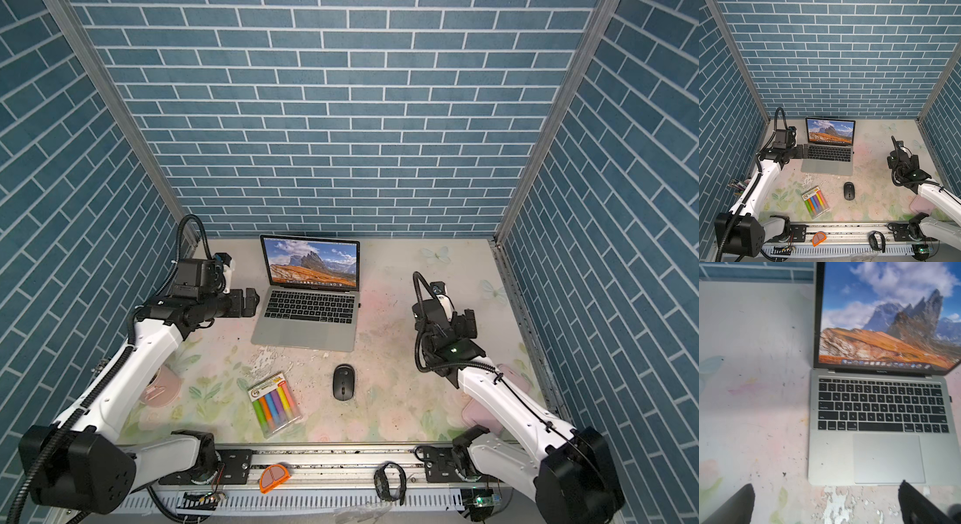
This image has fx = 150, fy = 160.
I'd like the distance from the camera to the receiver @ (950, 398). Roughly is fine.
34 centimeters

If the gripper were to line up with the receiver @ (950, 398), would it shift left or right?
right

